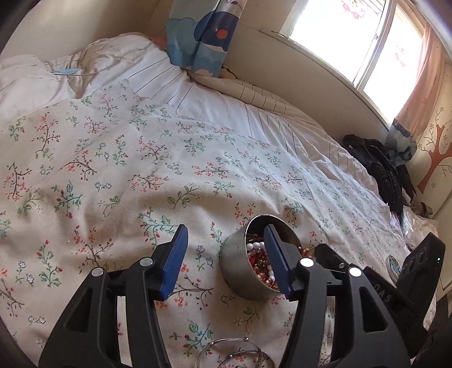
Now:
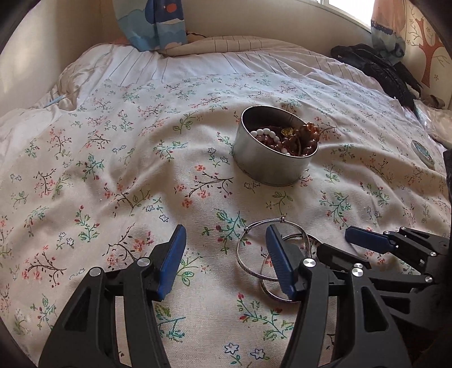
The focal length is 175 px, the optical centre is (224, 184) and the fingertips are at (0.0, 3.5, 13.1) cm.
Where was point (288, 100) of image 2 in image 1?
[293, 204]
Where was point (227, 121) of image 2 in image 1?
[226, 210]
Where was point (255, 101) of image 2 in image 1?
[261, 191]
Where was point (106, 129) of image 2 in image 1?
[97, 155]
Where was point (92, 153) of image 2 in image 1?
[72, 182]
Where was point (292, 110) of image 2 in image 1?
[293, 216]
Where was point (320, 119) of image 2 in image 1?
[315, 234]
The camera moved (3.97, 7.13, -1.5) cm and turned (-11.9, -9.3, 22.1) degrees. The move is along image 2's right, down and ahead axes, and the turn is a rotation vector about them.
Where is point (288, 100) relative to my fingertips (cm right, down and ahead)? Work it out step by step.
In image 1: (293, 204)
Lens distortion: too large to triangulate
Depth by eye ≈ 26.7 cm
Right of the camera ≈ 11.3 cm
Down from the camera ≈ -14.7 cm
Offset = (right, down, depth) - fingertips = (11.3, -14.7, 26.7) - (0.0, 3.5, 13.1) = (11.3, -18.2, 13.6) cm
Is that point where the fingertips would close? no
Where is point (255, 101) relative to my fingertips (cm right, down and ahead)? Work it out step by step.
In image 1: (261, 191)
Lens distortion: too large to triangulate
Depth by eye ≈ 29.4 cm
Right of the camera ≈ 5.8 cm
Down from the camera ≈ -15.4 cm
Offset = (right, down, depth) - fingertips = (5.8, -15.4, 29.4) - (0.0, 3.5, 13.1) = (5.8, -18.9, 16.3) cm
Is that point where the fingertips would close? no
